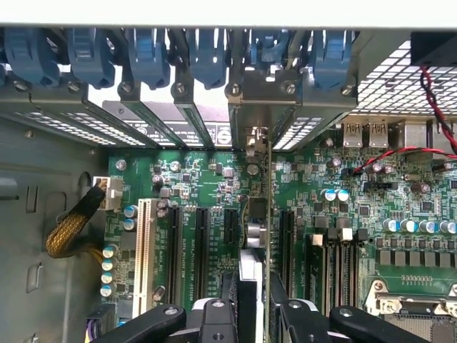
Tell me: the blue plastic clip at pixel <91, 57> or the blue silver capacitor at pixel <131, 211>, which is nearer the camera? the blue plastic clip
